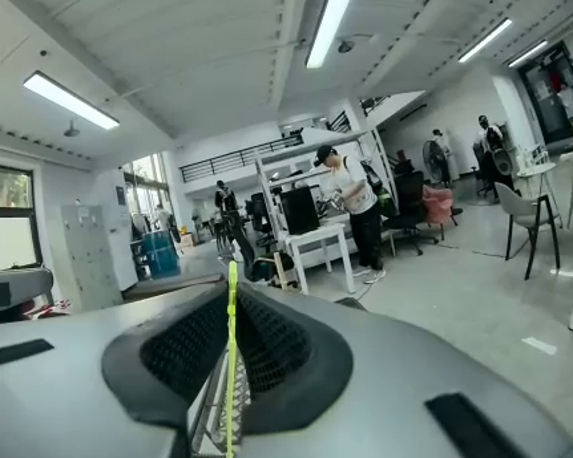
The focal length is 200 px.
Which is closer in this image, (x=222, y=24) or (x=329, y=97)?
(x=222, y=24)

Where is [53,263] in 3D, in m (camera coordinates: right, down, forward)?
(-3.151, 0.703, 1.688)

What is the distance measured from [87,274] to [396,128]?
7.647 metres

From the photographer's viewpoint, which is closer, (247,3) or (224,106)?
(247,3)

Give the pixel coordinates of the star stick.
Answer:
(230, 371)

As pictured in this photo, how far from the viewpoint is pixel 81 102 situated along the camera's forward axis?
0.941 meters

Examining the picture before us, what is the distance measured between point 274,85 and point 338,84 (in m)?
1.362

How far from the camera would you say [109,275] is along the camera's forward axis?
8.111 ft

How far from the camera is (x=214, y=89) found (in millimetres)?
2131

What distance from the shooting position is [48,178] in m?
1.658

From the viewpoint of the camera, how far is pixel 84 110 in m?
1.046

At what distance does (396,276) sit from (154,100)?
11.763 feet

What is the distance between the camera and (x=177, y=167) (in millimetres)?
5095

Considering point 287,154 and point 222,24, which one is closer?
point 222,24

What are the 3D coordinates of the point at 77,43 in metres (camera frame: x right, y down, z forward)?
(-1.563, -1.416, 0.579)

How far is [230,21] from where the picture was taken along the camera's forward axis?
1166 millimetres

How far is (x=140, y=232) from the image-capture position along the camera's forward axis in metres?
4.020

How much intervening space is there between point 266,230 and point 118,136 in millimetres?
3211
